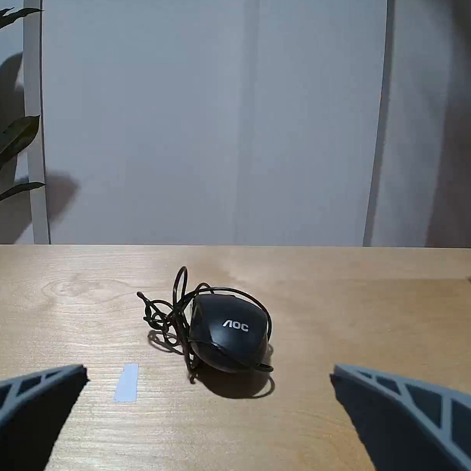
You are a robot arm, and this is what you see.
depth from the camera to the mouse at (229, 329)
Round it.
About 0.24 metres
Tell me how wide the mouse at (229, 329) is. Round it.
About 0.06 metres
